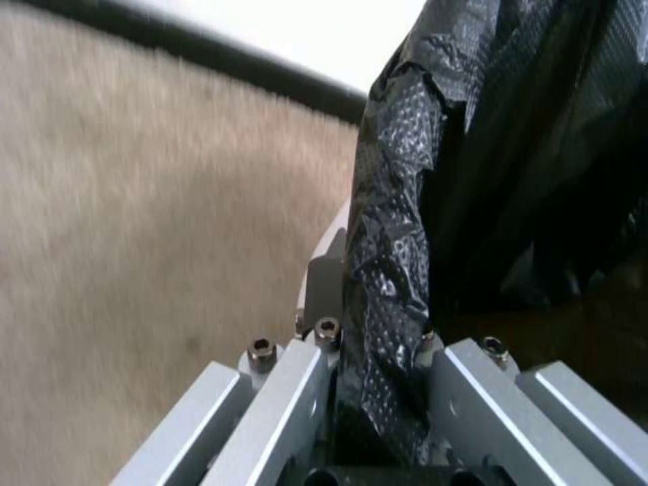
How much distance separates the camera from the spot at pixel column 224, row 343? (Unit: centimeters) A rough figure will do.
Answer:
39 cm or so.
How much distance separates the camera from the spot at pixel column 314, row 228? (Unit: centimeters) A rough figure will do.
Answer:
49 cm or so.
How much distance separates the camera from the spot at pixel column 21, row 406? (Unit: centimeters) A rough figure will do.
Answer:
31 cm or so.
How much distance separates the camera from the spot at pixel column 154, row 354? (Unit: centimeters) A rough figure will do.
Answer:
37 cm or so.
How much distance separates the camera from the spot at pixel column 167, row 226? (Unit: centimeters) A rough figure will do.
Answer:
42 cm or so.
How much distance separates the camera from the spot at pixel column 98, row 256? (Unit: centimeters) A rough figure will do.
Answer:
38 cm or so.
